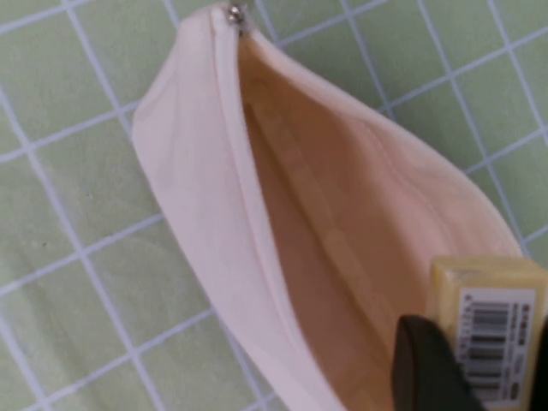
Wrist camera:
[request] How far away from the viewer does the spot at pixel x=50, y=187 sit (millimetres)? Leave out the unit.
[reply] 229
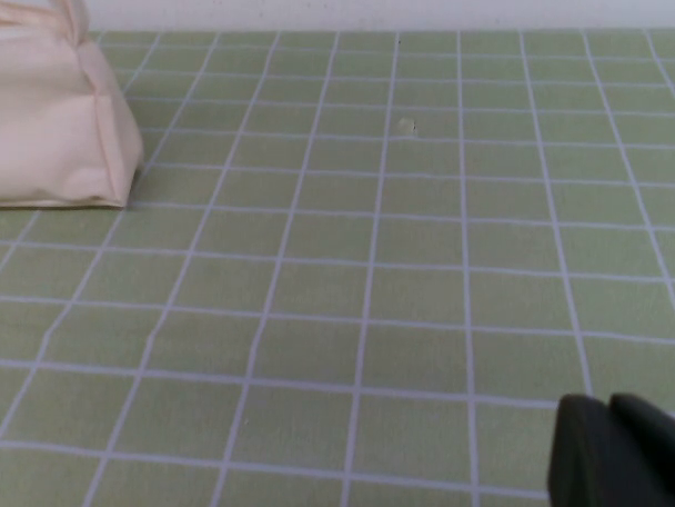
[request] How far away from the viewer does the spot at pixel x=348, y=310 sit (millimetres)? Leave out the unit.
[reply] 331
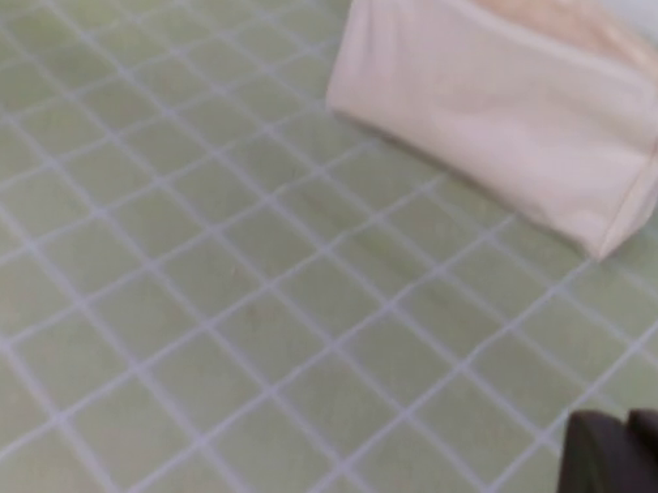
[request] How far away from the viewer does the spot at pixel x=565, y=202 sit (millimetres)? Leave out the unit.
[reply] 432
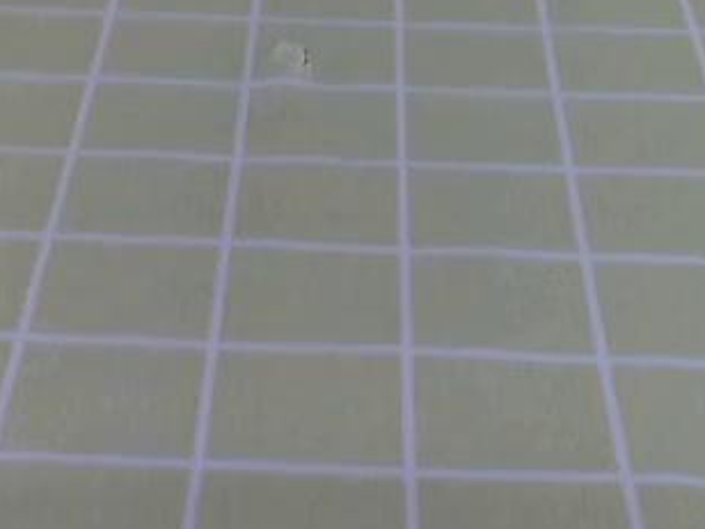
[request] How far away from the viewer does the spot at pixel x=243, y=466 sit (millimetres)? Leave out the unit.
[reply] 320
